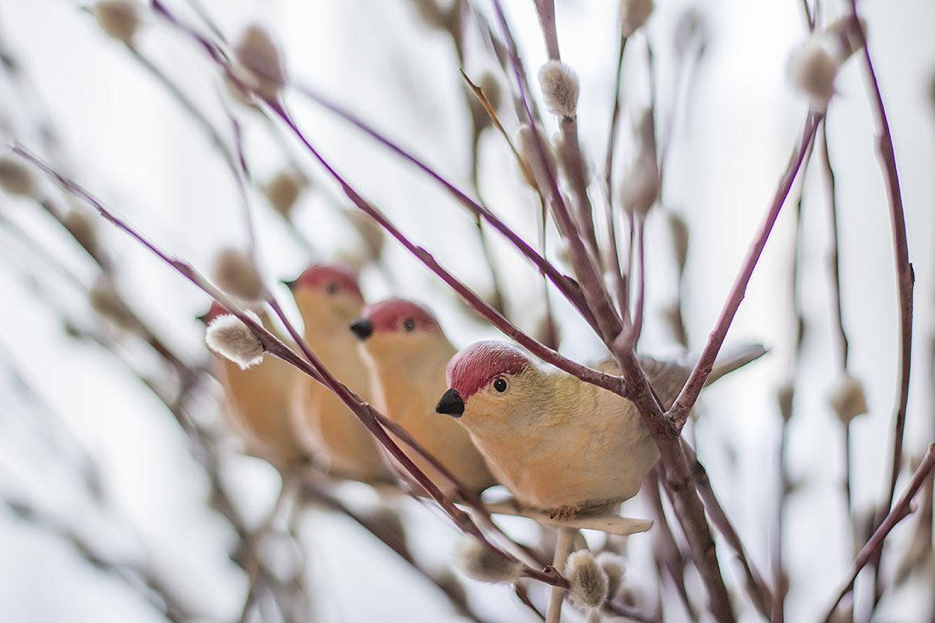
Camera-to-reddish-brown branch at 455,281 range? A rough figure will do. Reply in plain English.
Its depth is about 36 centimeters.

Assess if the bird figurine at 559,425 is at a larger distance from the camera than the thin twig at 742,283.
yes

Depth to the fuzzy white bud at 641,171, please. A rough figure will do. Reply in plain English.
I'd estimate 36 centimeters.

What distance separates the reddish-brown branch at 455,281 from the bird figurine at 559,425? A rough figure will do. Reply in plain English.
The distance is about 10 centimeters.

